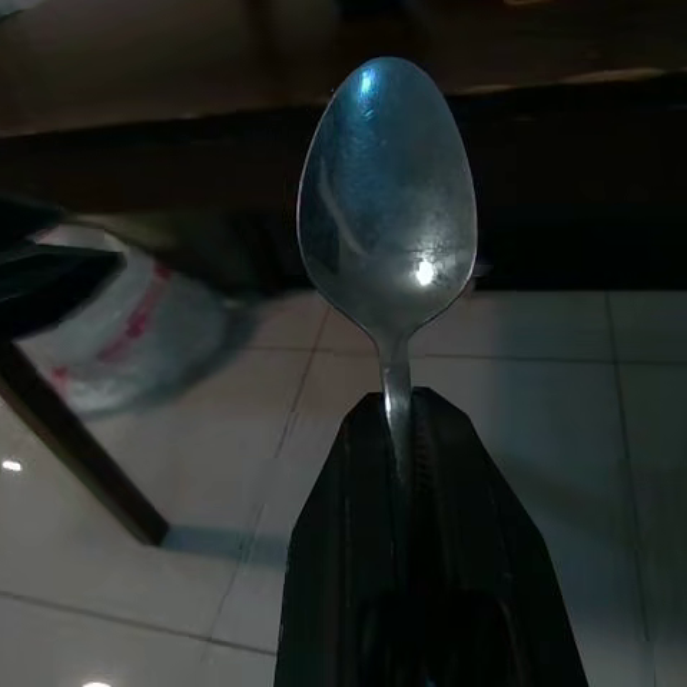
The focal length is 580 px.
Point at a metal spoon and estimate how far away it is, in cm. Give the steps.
Position in the image: (387, 231)
Edges: (305, 269), (473, 269)
Size in the image = 473 - 305 = 168 px
Physical size: about 3.7 cm
Depth = focal length * physical size / size in the image = 580 * 3.7 / 168 = 12.8 cm
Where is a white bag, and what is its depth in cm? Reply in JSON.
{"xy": [133, 331], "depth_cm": 108.6}
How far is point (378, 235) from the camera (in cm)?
12.3
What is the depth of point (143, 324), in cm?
109.4
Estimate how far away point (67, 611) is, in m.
0.85
